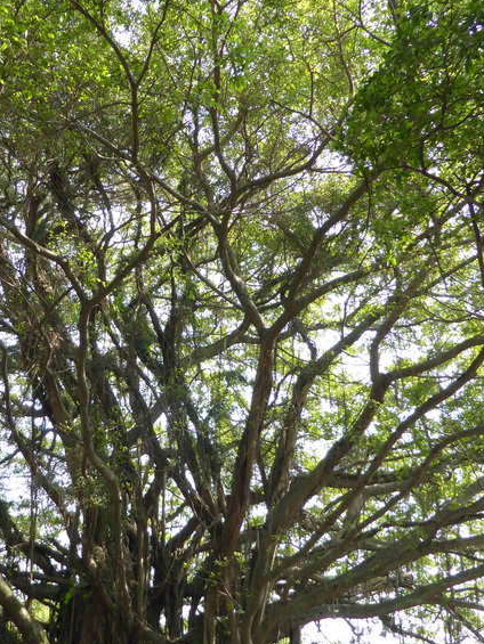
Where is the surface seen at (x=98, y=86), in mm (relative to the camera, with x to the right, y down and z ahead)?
(-646, -1053, 4168)

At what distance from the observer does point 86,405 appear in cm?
392

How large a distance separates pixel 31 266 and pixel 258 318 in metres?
1.32

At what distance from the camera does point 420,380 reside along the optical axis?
5.42m

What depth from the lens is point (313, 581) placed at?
16.8 feet

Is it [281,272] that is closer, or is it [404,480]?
[404,480]

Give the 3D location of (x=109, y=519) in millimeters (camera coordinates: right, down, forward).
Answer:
(-718, 1068, 4841)

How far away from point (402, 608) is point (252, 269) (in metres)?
2.34

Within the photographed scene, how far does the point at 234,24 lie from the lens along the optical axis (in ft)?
13.6

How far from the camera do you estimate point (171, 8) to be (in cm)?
419

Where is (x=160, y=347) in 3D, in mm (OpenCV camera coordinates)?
(-510, 158, 5686)

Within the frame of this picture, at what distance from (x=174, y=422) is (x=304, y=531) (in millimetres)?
1026

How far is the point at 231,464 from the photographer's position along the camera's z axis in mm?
5471

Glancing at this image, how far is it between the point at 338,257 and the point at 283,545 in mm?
1750

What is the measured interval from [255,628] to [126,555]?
755 mm

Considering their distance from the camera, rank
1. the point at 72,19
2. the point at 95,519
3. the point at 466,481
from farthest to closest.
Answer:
the point at 466,481
the point at 95,519
the point at 72,19

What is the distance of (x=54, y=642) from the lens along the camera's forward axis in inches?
202

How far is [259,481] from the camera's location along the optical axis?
559 cm

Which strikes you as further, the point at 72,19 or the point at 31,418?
the point at 31,418

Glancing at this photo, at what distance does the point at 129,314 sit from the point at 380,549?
200 centimetres

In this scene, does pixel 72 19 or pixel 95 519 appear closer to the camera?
pixel 72 19

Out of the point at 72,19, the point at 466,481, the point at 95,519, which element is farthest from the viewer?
the point at 466,481

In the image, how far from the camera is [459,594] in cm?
575
